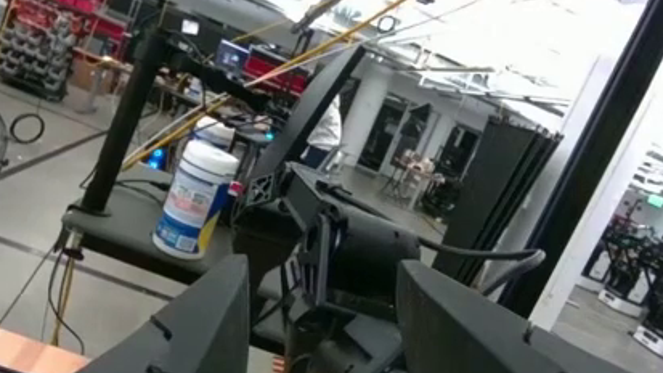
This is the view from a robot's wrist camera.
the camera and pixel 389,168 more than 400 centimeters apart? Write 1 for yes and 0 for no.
1
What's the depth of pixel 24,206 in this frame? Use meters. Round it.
3.21
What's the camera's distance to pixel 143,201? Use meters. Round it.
1.24
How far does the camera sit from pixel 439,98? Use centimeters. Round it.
549
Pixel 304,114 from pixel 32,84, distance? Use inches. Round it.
198
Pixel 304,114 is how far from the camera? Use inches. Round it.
42
